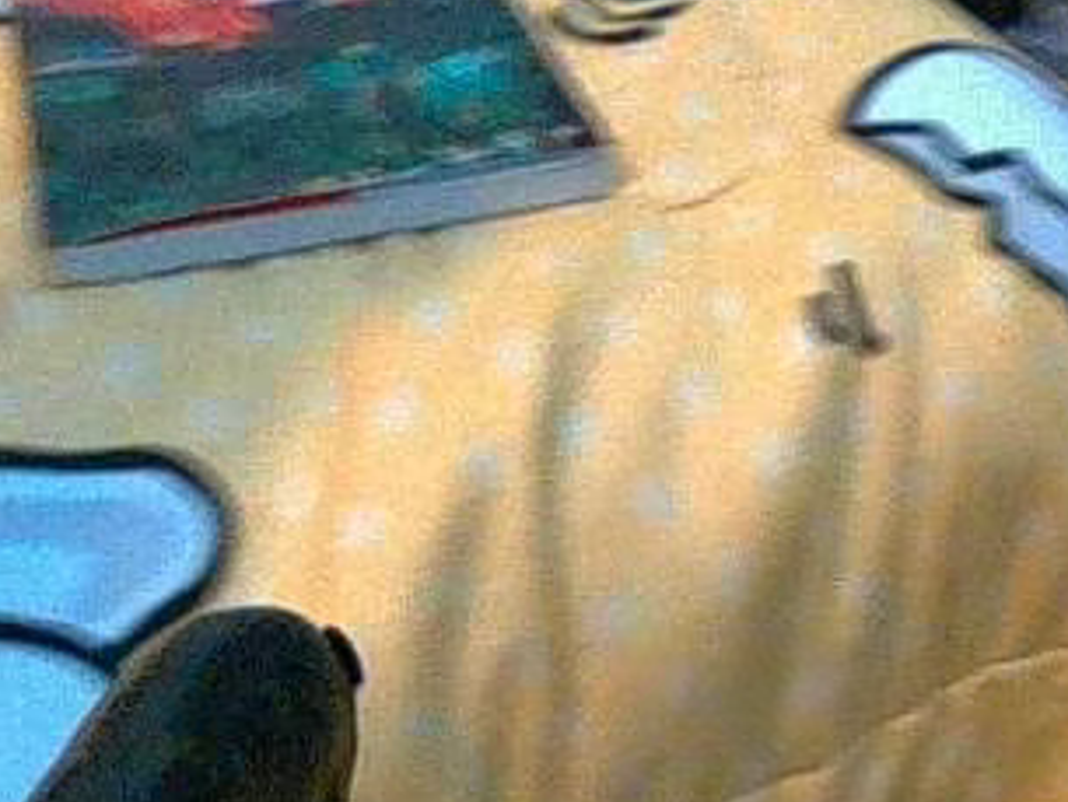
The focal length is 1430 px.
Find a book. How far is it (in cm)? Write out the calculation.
Location: (281, 57)
Edges: (31, 96), (521, 17)
Size in the image = sqrt((521 - 31)^2 + (96 - 17)^2) = 496 px
True size ≈ 13.5 cm
Depth = focal length * true size / size in the image = 1430 * 13.5 / 496 = 38.9 cm
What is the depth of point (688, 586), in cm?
33.8
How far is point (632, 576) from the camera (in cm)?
33.1
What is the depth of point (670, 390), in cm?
34.3
